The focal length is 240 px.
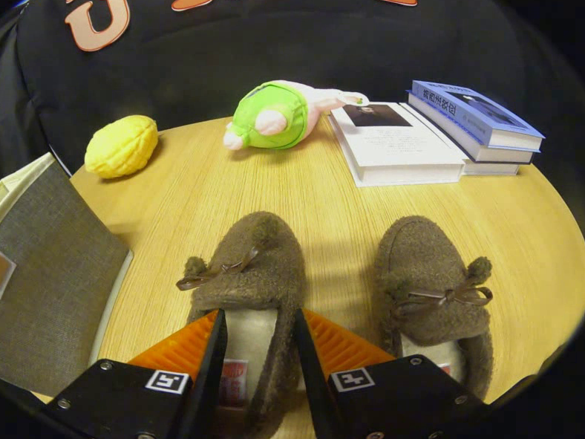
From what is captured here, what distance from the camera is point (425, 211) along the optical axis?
10.61 inches

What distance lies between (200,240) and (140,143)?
283 millimetres

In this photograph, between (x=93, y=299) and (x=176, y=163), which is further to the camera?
(x=176, y=163)

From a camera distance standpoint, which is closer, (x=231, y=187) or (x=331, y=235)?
(x=331, y=235)

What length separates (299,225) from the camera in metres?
0.280

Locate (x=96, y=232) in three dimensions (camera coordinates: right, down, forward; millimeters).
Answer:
(-210, 18, 200)

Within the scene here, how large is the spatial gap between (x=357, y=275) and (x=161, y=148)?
1.663ft

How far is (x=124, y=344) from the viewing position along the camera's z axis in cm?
17.4

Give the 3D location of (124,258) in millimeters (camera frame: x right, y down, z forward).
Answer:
(-211, 59, 252)

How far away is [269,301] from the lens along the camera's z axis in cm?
13.5

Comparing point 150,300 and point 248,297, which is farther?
point 150,300

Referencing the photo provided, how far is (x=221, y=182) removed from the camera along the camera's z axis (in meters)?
0.356

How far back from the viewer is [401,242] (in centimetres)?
17.0

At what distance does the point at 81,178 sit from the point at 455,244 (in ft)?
2.592

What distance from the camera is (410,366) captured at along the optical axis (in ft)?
0.224

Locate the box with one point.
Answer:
(36, 284)

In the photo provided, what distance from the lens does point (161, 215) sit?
320mm

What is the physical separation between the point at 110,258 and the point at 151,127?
35.2 centimetres
